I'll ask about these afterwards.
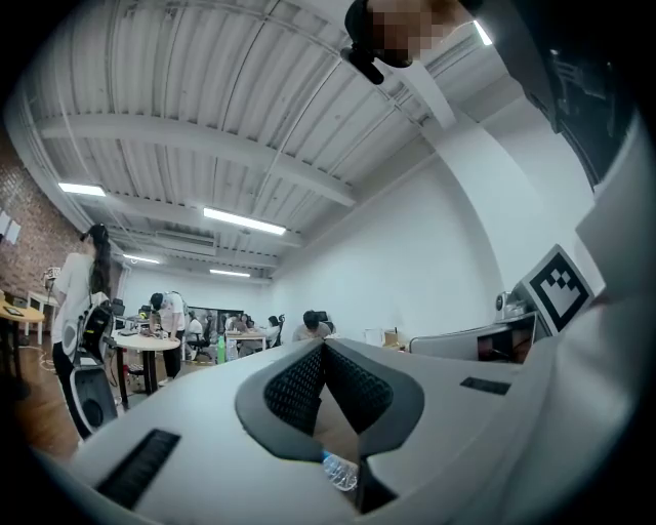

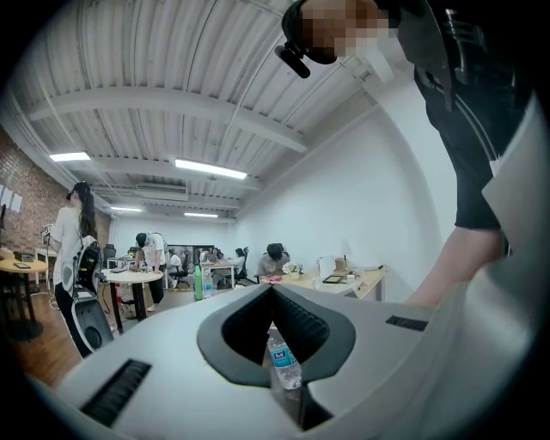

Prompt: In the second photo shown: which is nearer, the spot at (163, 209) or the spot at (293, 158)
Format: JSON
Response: {"value": "spot at (293, 158)"}

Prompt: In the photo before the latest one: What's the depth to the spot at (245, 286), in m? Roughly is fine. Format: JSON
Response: {"value_m": 5.0}

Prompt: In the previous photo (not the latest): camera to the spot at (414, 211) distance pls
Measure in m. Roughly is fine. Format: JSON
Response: {"value_m": 1.7}

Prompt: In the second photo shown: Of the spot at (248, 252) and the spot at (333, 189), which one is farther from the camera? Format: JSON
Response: {"value": "spot at (248, 252)"}

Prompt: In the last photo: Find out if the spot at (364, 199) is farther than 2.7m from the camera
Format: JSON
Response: {"value": false}

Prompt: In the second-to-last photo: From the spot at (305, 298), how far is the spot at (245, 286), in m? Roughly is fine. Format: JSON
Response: {"value_m": 2.8}

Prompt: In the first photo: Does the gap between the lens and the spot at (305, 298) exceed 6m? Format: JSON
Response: {"value": false}

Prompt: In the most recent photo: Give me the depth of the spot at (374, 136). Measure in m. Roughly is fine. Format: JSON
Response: {"value_m": 1.3}

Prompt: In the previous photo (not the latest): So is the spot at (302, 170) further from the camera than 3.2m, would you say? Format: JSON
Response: {"value": false}

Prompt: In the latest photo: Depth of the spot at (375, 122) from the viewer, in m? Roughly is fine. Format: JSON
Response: {"value_m": 1.3}

